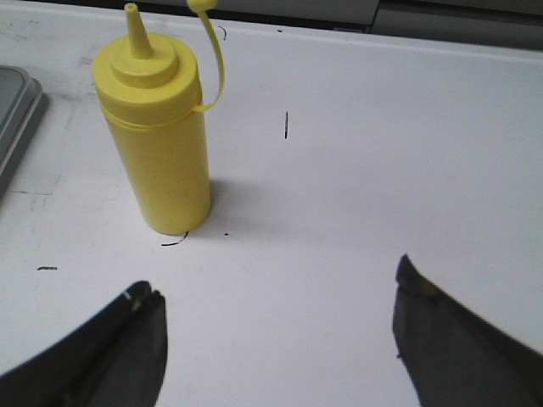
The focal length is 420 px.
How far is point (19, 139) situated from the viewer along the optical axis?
39.1 centimetres

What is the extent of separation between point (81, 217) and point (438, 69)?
433 millimetres

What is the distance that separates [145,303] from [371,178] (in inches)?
13.69

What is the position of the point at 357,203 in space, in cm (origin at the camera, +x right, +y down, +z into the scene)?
(8.5, 0.9, 40.2)

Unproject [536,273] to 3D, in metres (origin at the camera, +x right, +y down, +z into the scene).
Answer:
(0.238, 0.071, 0.375)

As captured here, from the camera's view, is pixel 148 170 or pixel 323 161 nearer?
pixel 148 170

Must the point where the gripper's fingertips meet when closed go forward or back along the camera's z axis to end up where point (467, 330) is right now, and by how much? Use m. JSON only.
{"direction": "back", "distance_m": 0.035}

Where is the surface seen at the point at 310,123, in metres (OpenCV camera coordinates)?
(0.045, -0.076, 0.452)

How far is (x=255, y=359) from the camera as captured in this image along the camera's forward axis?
31.9cm

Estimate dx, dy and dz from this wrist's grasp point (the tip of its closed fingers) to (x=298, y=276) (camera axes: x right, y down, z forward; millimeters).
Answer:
(22, 39, 241)

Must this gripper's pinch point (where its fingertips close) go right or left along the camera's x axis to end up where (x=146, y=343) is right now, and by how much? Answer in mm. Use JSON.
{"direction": "left", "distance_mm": 32}

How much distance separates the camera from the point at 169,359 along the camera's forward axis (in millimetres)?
314

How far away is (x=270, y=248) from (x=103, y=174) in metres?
0.173

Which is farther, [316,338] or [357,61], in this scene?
[357,61]

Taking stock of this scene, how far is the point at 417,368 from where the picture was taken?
0.325 ft

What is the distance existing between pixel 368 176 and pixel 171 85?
242 millimetres

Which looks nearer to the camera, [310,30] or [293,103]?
[293,103]

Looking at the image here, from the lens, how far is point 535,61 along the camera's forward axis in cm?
53.2

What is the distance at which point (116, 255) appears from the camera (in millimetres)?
355

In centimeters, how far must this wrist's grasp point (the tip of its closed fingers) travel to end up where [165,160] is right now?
18.4

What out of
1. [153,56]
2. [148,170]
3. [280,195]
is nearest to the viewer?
[153,56]

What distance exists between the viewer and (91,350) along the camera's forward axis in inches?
3.07

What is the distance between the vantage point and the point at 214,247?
14.40 inches

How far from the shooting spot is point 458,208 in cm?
40.7

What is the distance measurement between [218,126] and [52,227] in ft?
0.603

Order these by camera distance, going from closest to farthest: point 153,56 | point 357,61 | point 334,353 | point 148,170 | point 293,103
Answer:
point 153,56 → point 148,170 → point 334,353 → point 293,103 → point 357,61

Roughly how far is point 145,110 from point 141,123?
0.036 ft
